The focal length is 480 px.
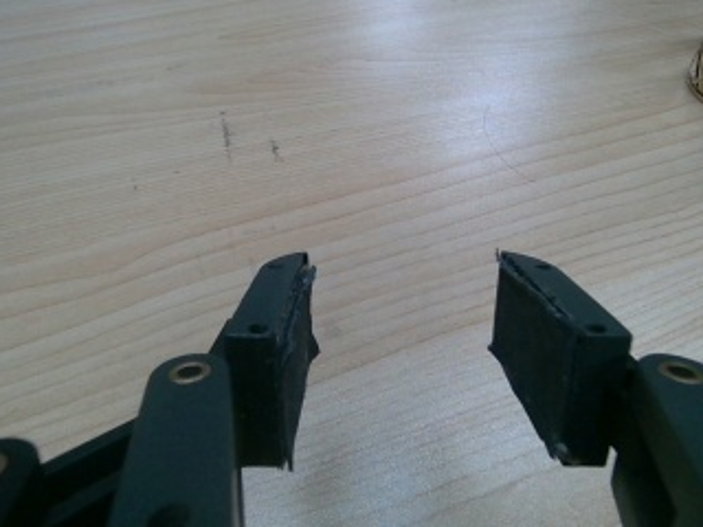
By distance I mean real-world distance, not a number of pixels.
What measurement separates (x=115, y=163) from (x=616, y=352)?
217mm

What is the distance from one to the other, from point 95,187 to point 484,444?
18.7cm

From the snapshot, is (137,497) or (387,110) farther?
(387,110)

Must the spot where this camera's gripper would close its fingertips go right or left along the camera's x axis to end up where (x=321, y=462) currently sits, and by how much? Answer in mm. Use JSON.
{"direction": "left", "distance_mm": 19}

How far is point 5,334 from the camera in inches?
6.44

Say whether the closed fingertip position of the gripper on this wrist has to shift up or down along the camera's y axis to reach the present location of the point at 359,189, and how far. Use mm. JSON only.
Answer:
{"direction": "up", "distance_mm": 39}

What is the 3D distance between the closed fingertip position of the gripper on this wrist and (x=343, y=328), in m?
0.051

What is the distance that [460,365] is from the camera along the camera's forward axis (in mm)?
152

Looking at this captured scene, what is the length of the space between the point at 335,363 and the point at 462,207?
8.5 cm

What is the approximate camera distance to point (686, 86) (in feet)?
0.802

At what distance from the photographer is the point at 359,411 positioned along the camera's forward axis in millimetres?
143

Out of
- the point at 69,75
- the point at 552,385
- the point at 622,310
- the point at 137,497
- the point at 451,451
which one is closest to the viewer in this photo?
the point at 137,497

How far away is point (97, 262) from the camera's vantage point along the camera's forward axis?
0.182m

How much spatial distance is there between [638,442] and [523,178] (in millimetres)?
154

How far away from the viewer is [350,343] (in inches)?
6.20

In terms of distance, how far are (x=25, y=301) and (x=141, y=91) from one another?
135mm

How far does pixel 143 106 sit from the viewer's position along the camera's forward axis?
24.6cm

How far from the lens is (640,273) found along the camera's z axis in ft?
0.563

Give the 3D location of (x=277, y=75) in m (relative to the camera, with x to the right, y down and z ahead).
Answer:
(-0.040, -0.103, 0.260)

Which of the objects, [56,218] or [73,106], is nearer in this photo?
[56,218]

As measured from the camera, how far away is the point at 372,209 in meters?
0.195

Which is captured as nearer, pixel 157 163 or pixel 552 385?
pixel 552 385

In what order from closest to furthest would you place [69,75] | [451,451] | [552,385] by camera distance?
[552,385] < [451,451] < [69,75]

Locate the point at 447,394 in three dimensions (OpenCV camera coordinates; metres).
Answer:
(0.029, 0.040, 0.145)

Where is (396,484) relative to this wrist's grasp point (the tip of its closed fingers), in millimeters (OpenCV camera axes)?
(2, 53, 17)

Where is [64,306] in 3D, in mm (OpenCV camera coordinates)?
(-102, 15, 170)

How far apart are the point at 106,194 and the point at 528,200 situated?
0.586 ft
